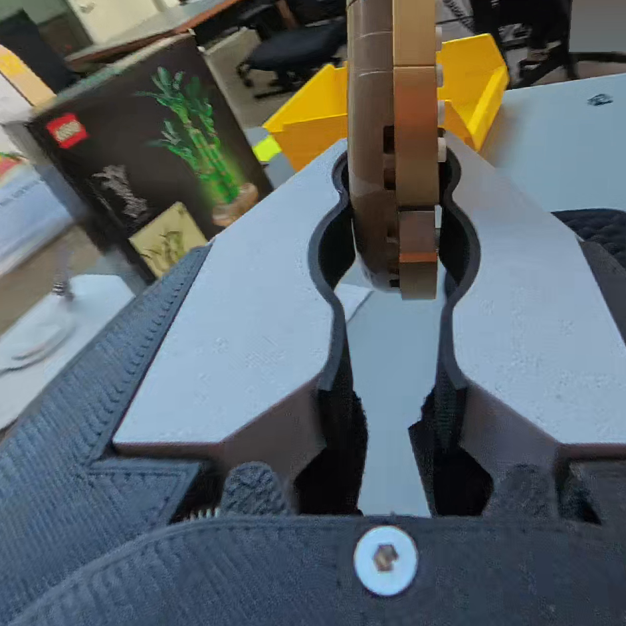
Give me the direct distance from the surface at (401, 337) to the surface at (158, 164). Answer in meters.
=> roughly 0.306 metres
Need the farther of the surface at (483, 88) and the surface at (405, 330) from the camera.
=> the surface at (483, 88)
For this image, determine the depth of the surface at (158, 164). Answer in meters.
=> roughly 0.567 metres
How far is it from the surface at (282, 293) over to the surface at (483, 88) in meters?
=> roughly 0.765 metres
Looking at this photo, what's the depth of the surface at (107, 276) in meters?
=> roughly 0.797 metres
